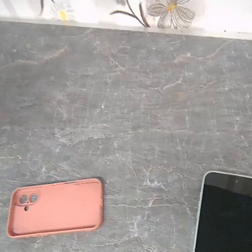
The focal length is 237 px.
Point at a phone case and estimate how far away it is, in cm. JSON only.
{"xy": [54, 208], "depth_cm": 37.0}
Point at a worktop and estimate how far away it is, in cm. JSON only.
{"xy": [148, 103], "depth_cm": 42.3}
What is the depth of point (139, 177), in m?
0.365
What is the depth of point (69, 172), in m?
0.394
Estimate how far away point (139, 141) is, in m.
0.393
